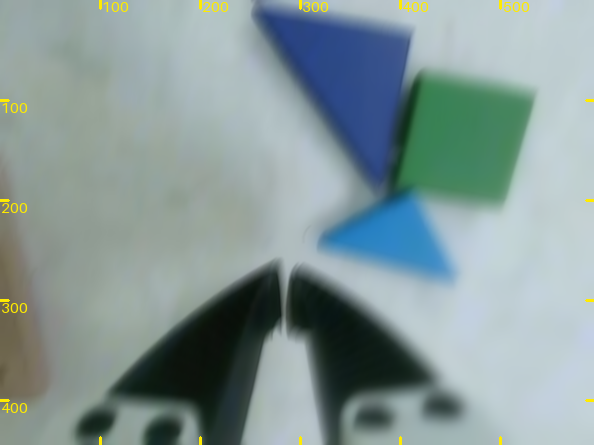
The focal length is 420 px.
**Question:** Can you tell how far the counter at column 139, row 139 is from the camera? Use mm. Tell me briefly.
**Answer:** 140 mm from the camera.

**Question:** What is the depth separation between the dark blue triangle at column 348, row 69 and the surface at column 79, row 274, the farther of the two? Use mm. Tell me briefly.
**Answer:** Just about 22 mm.

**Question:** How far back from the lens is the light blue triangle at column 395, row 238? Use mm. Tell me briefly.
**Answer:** 137 mm, roughly.

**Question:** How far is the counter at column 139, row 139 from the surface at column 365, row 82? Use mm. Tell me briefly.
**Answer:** roughly 76 mm

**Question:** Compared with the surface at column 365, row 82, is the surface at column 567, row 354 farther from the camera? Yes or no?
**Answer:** yes

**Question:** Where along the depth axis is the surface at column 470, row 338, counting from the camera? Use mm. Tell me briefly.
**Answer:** I'd estimate 152 mm.

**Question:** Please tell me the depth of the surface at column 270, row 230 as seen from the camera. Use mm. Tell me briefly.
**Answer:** Its depth is about 145 mm.

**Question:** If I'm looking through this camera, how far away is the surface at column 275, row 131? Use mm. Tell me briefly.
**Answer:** That's 138 mm.

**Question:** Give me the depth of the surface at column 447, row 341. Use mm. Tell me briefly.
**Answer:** The camera is 153 mm from the surface at column 447, row 341.

